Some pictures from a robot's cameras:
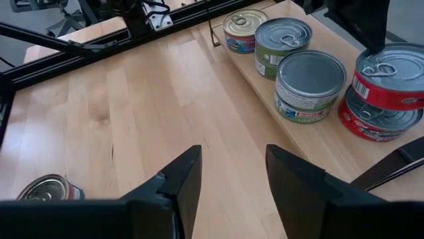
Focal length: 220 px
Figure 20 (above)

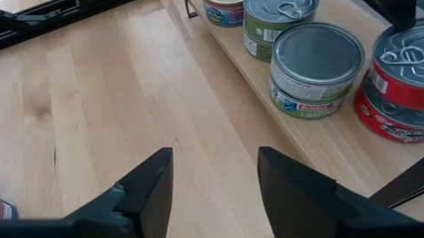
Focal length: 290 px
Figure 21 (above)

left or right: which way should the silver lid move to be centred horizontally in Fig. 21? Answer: Left.
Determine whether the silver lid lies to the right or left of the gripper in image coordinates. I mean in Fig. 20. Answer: Right.
